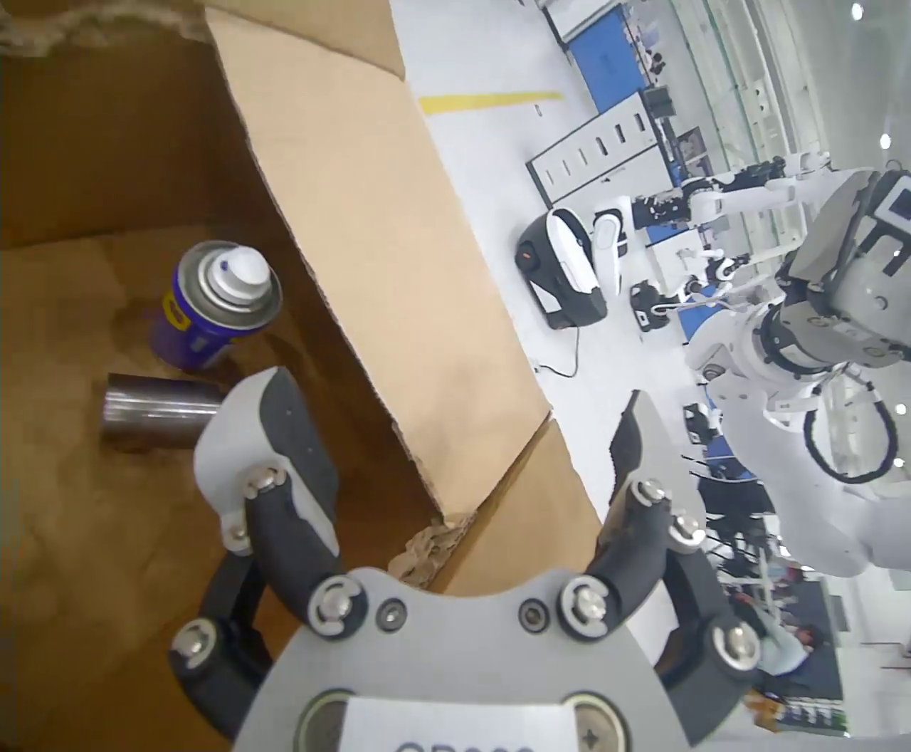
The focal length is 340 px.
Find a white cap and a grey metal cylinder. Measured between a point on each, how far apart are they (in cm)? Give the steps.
White cap: at (241, 273), depth ~ 16.4 cm
Grey metal cylinder: at (156, 419), depth ~ 17.3 cm
Difference across the image ~ 9.2 cm
Depth difference = 17.3 - 16.4 = 0.9 cm
Straight-line distance = sqrt(difference across the image**2 + depth difference**2) = sqrt(9.2**2 + 0.9**2) = 9.2 cm
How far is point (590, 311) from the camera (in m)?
2.038
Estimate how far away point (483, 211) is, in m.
1.908
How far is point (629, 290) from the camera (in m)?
4.233
